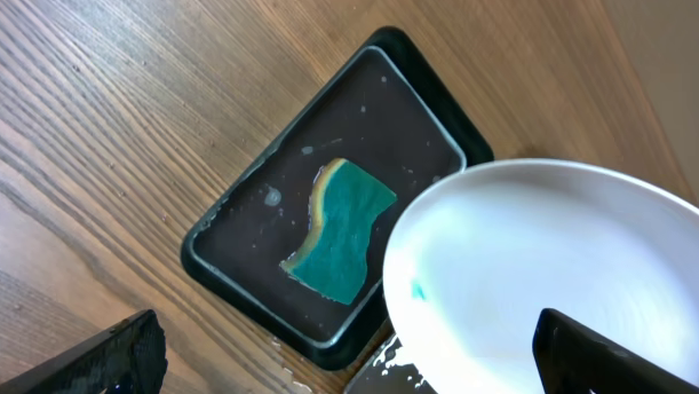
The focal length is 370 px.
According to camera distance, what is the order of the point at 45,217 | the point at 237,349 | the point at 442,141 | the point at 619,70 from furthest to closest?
1. the point at 619,70
2. the point at 442,141
3. the point at 237,349
4. the point at 45,217

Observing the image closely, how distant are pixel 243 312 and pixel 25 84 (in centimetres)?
23.4

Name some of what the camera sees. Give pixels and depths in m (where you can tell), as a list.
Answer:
- held plate (542, 266)
- small tray (269, 197): 0.326 m
- sponge (340, 230): 0.347 m

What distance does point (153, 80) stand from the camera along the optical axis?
0.936 ft

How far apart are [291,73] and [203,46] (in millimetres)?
74

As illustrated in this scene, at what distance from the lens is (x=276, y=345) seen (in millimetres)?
345

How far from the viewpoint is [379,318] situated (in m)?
0.378

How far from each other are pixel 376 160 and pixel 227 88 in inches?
5.92

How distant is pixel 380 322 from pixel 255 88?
0.834ft

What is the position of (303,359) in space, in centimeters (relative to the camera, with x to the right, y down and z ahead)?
(-4.4, 15.6, 35.7)

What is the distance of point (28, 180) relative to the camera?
259 mm

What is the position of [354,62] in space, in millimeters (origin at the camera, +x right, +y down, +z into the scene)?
(4, -124, 344)

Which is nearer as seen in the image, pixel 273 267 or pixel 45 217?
pixel 45 217

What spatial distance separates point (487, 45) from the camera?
0.414m

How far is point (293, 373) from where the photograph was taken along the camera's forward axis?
354mm

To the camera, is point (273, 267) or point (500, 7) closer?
point (273, 267)

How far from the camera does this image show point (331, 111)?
1.116 ft

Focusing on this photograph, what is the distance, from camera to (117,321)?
11.42 inches
